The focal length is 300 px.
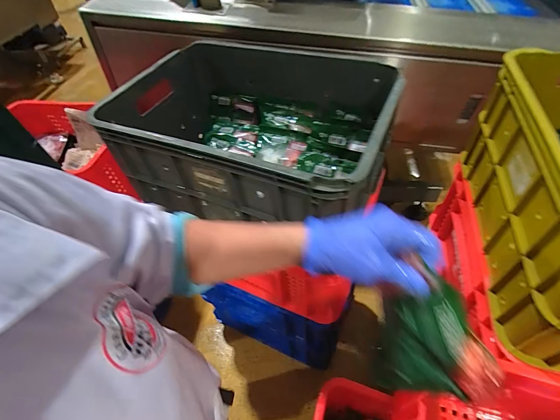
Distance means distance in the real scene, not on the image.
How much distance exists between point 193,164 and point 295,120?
317 mm

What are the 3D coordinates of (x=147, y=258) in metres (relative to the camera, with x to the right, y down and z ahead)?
(-0.124, 0.046, 0.282)

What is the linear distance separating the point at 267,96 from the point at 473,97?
1.921 feet

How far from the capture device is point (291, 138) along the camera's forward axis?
0.730 metres

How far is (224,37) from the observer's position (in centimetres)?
85.6

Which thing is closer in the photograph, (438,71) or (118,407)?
(118,407)

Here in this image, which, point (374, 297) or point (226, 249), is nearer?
point (226, 249)

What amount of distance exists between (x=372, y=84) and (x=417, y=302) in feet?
1.606

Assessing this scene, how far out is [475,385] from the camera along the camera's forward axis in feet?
0.734

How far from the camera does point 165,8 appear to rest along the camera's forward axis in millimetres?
848

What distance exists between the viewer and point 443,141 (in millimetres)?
995

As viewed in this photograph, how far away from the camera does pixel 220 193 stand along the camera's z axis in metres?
0.548

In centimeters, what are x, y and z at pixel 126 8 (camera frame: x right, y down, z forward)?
(-40.9, -53.6, 80.5)

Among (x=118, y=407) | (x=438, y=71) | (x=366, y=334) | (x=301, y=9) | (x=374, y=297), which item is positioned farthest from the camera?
(x=374, y=297)

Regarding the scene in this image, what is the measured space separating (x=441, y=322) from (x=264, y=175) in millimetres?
284

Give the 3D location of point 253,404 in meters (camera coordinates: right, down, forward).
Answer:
(-0.097, 0.720, 1.118)

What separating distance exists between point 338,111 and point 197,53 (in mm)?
372

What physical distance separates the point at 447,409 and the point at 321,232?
1.886 feet

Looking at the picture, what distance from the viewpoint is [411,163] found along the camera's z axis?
1783 mm

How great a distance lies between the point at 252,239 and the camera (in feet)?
1.026

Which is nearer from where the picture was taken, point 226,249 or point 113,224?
point 113,224

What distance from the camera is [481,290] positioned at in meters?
0.553

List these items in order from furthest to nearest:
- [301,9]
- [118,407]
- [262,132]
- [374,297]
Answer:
1. [374,297]
2. [301,9]
3. [262,132]
4. [118,407]
